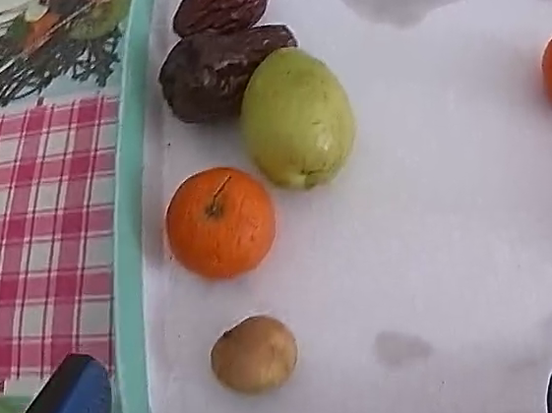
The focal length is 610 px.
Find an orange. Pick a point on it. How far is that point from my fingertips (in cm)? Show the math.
Where the fingertips would meet: at (330, 364), depth ≈ 12.9 cm
Orange: at (220, 211), depth ≈ 18.0 cm
Forward = object depth - fingertip depth = 18.0 - 12.9 = 5.1 cm
Right of the fingertips ≈ -3.2 cm
Down from the fingertips ≈ -3.2 cm
Straight-line distance = √(forward² + right² + down²) = √(5.1² + (-3.2)² + (-3.2)²) = 6.8 cm
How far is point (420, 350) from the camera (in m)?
0.18
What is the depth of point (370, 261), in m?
0.20
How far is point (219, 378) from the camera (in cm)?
17.2
